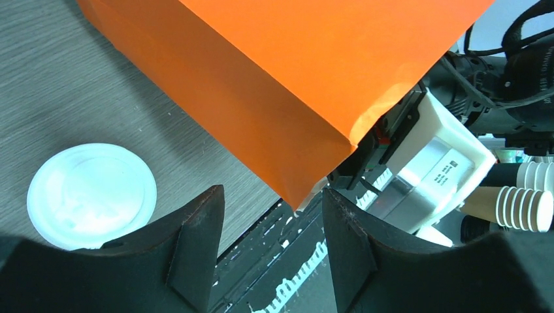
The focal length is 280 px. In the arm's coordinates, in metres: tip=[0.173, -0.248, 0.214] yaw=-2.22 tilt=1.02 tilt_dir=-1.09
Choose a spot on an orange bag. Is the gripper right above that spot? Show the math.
Orange bag: at (285, 72)
Where the gripper would land: (173, 175)
Offset right in the image: about -0.012 m, after correcting for the viewing angle (in raw pixels, the point is right of the landing spot)
Offset up in the image: about 0.054 m
Image right, in the arm's axes = (cos(yaw), sin(yaw)) = (cos(-2.22), sin(-2.22)) = (-0.605, -0.797)
Image up, in the arm's axes = (-sin(yaw), cos(yaw)) = (0.797, -0.605)
Move = offset right * image right + offset up * image up = -0.012 * (-0.605, -0.797) + 0.054 * (0.797, -0.605) = (0.050, -0.023) m
Goal = tip + move = (0.173, -0.248) + (0.050, -0.023) = (0.223, -0.271) m
Distance to move = sqrt(0.050^2 + (-0.023)^2) = 0.055 m
Lined up (within 0.02 m)? 0.055 >= 0.02, so no
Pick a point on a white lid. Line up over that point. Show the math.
White lid: at (91, 195)
Where the gripper would land: (173, 175)
Offset right in the image: about -0.078 m
Offset up in the image: about -0.014 m
Image right, in the arm's axes = (cos(yaw), sin(yaw)) = (cos(-2.22), sin(-2.22)) = (-0.605, -0.797)
Image up, in the arm's axes = (-sin(yaw), cos(yaw)) = (0.797, -0.605)
Move = offset right * image right + offset up * image up = -0.078 * (-0.605, -0.797) + (-0.014) * (0.797, -0.605) = (0.036, 0.071) m
Goal = tip + move = (0.173, -0.248) + (0.036, 0.071) = (0.209, -0.177) m
Distance to move = sqrt(0.036^2 + 0.071^2) = 0.080 m
Already lined up (within 0.02 m)? 0.080 >= 0.02, so no
